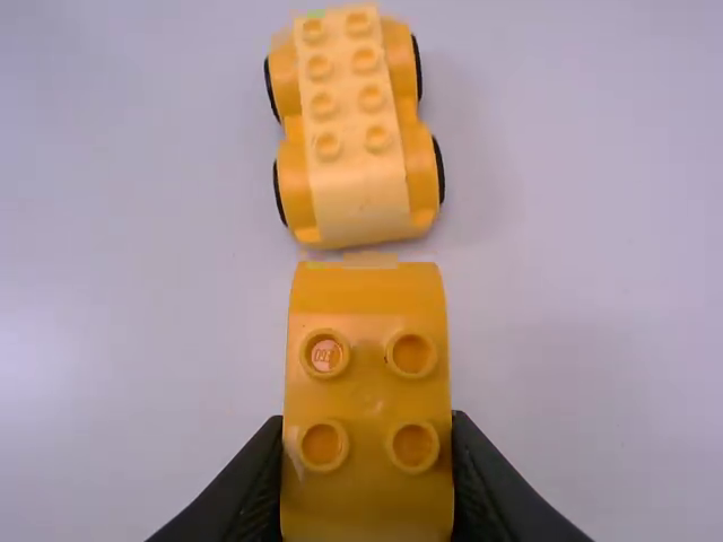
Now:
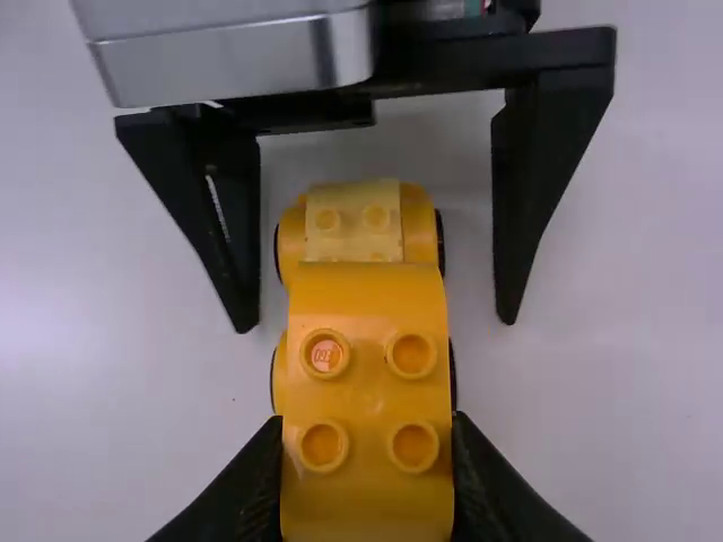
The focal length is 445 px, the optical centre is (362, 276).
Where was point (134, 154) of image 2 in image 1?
moved
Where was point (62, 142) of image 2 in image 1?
[29, 48]
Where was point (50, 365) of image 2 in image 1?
[51, 246]
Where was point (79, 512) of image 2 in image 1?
[102, 367]
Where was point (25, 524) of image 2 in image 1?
[51, 386]
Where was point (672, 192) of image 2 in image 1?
[610, 23]
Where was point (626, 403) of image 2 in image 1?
[593, 196]
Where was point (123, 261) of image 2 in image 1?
[111, 145]
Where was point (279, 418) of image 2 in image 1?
on the gripper
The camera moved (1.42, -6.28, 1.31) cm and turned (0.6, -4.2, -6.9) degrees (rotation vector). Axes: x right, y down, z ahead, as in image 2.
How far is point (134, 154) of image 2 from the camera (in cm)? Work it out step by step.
Match in image 1: it moved, so can't triangulate
Depth ≈ 12.6 cm
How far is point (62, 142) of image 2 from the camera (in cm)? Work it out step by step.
Match in image 1: (29, 48)
Lens distortion: small
With the camera's turn undone = (29, 48) rotated by (-0.6, 4.2, 6.9) degrees = (106, 30)
Parallax in y = 30 - 142 = -112 px
Pixels from centre = 30 - 276 = -246 px
Depth = (focal length · move down - pixels from centre · move ahead) / parallax = (445 · (-6.28) - (-246) · 1.31) / (-112) = (-2794.6 - (-322.26)) / (-112) = -2472.34 / (-112) = 22.1 cm
